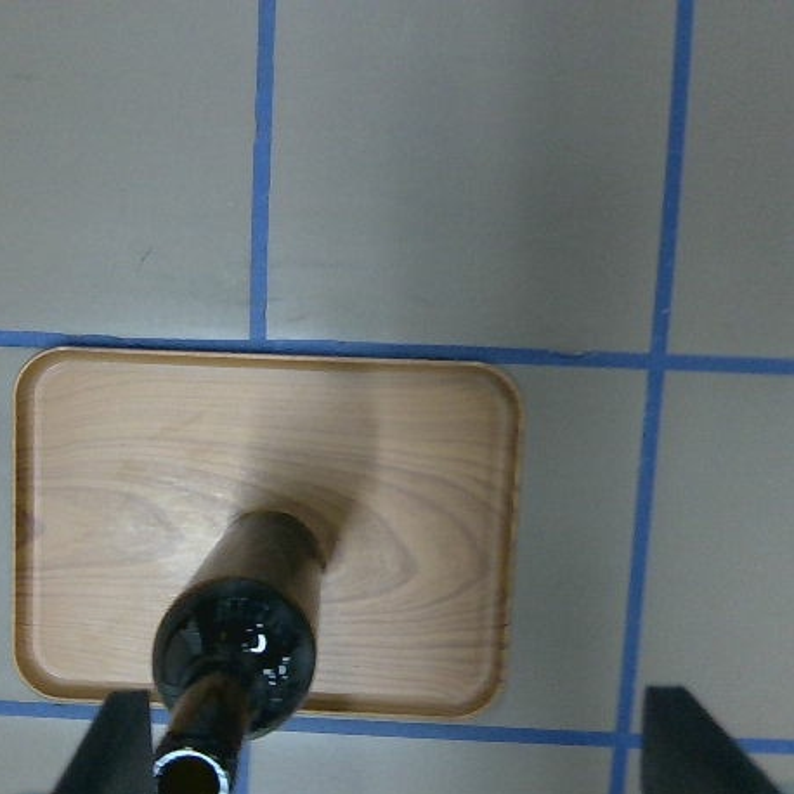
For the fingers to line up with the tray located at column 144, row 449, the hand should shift 128 millimeters to the left.
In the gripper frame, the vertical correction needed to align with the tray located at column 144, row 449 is 2 millimeters up.
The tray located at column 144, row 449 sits 501 millimeters from the camera.
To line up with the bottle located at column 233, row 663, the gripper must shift left.
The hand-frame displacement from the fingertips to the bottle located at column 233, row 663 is 52 millimeters to the left, 60 millimeters down and 162 millimeters forward.
